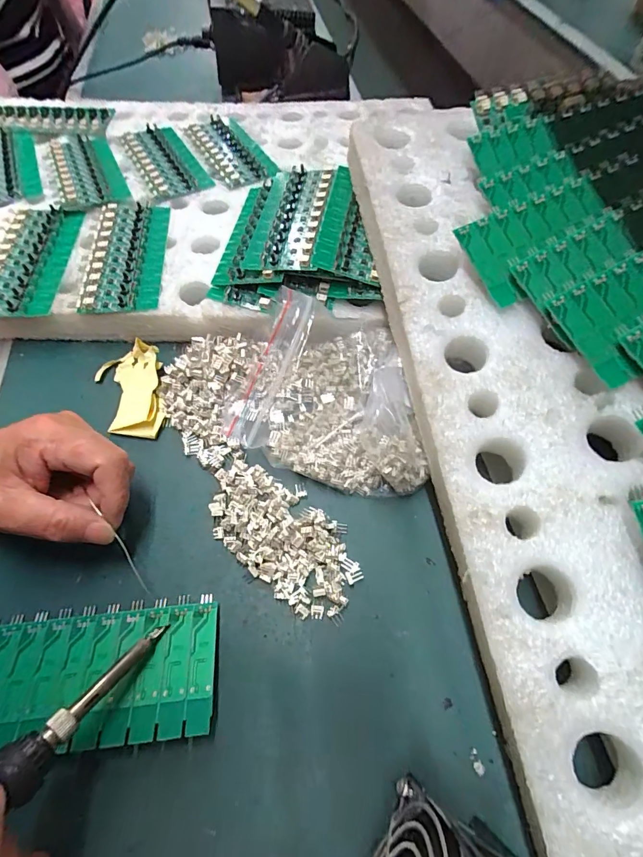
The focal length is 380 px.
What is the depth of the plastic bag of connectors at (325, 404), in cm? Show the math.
Edges: (232, 402), (428, 477)
Physical span ~ 15.6 cm
Apparent span = sqrt((428 - 232)**2 + (477 - 402)**2) = 210 px
Distance from the camera = focal length * physical span / apparent span = 380 * 15.6 / 210 = 28.2 cm
